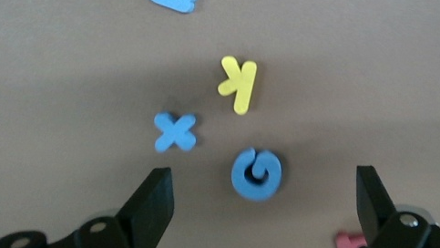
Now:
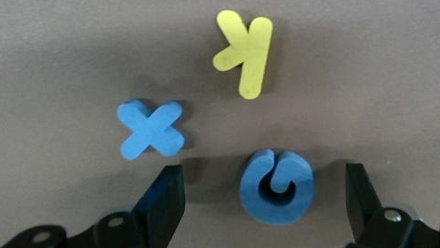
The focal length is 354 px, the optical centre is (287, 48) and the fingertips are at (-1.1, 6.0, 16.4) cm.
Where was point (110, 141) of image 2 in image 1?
[147, 139]
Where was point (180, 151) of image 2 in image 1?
[194, 148]
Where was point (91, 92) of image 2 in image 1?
[136, 106]
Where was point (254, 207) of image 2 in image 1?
[241, 187]
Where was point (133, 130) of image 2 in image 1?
[163, 132]
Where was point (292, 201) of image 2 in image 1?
[266, 184]
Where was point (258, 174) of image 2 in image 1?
[244, 165]
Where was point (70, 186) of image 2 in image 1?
[118, 169]
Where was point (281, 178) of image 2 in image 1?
[259, 167]
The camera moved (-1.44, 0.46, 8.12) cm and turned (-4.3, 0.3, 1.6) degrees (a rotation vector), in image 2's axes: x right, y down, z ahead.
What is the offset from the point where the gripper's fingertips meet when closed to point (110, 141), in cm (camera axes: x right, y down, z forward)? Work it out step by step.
Match in image 1: (147, 139)
Lens distortion: small
Without the rotation = (147, 139) rotated by (4.3, -0.3, -1.6) degrees = (149, 115)
Shift in x = 149 - 110 = 39 px
Pixels from centre = 149 - 287 = -138 px
Depth = (focal length · move right - pixels from centre · move ahead) / shift = (354 · (-1.44) - (-138) · 8.12) / 39 = (-509.76 - (-1120.56)) / 39 = 610.8 / 39 = 15.7 cm
Right of the camera = (x - centre x) · depth / focal length = (110 - 287) · 15.7 / 354 = -7.9 cm
Down from the camera = (y - centre y) · depth / focal length = (141 - 48) · 15.7 / 354 = 4.1 cm
From the fingertips = (right, down, depth) - fingertips = (-7.9, 4.1, 15.7) - (-1.1, 6.0, 16.4) = (-6.8, -1.9, -0.7) cm
Between the fingers? no
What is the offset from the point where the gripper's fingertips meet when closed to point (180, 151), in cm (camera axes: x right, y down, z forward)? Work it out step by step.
Match in image 1: (194, 148)
Lens distortion: small
Without the rotation = (194, 148) rotated by (4.3, -0.3, -1.6) degrees = (196, 122)
Shift in y = 122 - 151 = -29 px
Pixels from centre = 122 - 48 = 74 px
Depth = (focal length · move down - pixels from centre · move ahead) / shift = (354 · 0.46 - 74 · 8.12) / (-29) = (162.84 - 600.88) / (-29) = -438.04 / (-29) = 15.1 cm
Right of the camera = (x - centre x) · depth / focal length = (180 - 287) · 15.1 / 354 = -4.6 cm
Down from the camera = (y - centre y) · depth / focal length = (151 - 48) · 15.1 / 354 = 4.4 cm
From the fingertips = (right, down, depth) - fingertips = (-4.6, 4.4, 15.1) - (-1.1, 6.0, 16.4) = (-3.5, -1.6, -1.3) cm
Between the fingers? maybe
